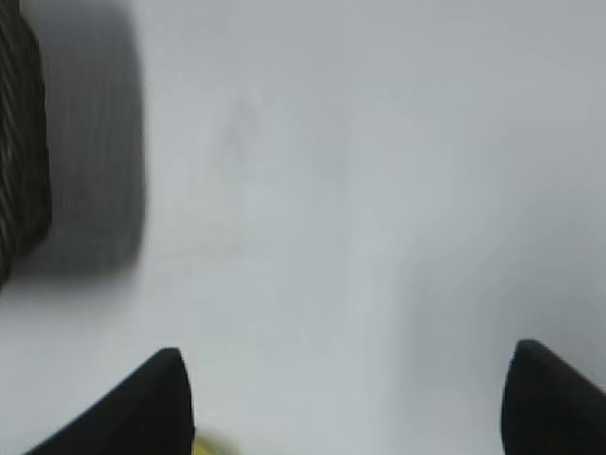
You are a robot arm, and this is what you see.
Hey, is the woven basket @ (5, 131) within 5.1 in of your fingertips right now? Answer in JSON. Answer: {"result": false}
